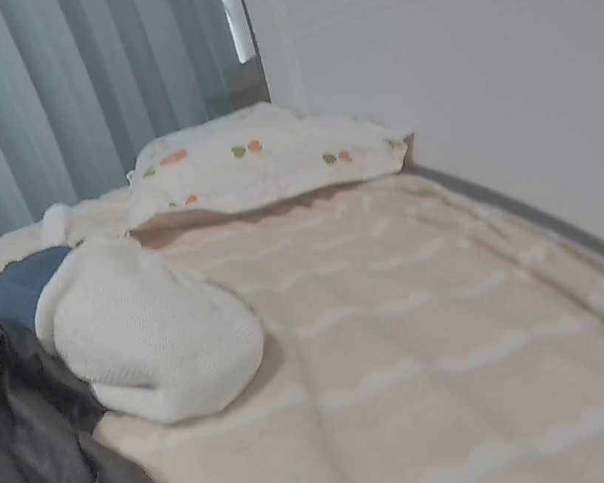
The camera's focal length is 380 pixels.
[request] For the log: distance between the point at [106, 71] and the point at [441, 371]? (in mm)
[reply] roughly 1442 mm
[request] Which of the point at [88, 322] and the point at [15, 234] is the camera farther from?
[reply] the point at [15, 234]
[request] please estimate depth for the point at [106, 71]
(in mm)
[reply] roughly 1271 mm
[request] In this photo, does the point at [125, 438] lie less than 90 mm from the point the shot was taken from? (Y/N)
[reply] N
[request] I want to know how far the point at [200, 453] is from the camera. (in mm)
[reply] roughly 194 mm
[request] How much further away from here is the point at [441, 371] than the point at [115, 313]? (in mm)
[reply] roughly 40 mm
